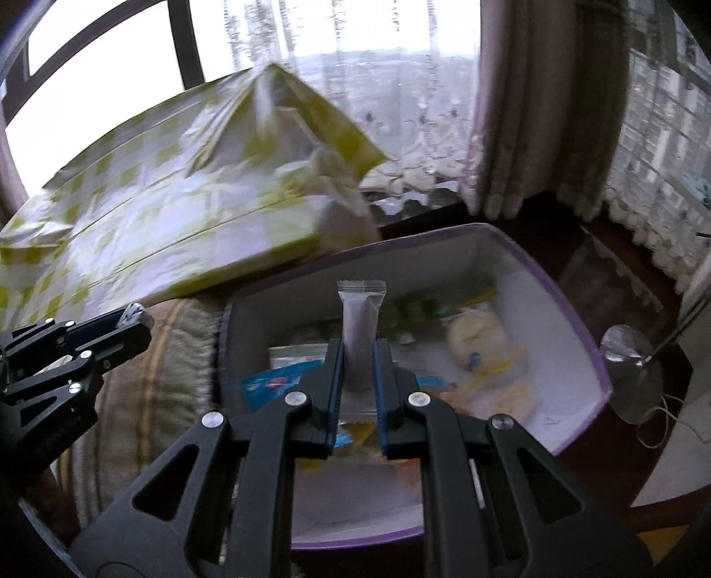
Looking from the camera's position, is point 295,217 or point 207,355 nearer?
point 207,355

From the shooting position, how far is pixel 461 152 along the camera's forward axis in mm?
1066

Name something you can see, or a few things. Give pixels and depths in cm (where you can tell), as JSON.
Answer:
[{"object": "purple-rimmed bin", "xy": [595, 356]}, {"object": "thin snack bar", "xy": [360, 329], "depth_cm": 12.1}, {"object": "box", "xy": [573, 329], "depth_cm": 20.5}]

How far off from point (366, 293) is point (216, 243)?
0.215m

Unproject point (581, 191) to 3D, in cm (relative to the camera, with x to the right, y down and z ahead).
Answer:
(114.0, -44.7, 100.6)

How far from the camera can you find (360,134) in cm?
52.3

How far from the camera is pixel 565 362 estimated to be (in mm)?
216

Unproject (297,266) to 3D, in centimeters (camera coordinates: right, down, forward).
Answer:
(-6.2, -1.3, 27.2)

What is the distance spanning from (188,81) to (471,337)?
39.21 inches

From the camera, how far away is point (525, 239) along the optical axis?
115.8cm

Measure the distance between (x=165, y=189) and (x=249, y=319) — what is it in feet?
1.089

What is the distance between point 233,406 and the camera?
0.185 m

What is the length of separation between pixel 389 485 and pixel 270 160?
16.38 inches

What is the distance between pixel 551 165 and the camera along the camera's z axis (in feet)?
3.467

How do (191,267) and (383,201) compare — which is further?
(383,201)

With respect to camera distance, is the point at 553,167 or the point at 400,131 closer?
the point at 400,131

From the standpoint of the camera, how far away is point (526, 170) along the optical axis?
0.889m

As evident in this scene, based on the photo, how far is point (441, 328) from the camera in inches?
12.35
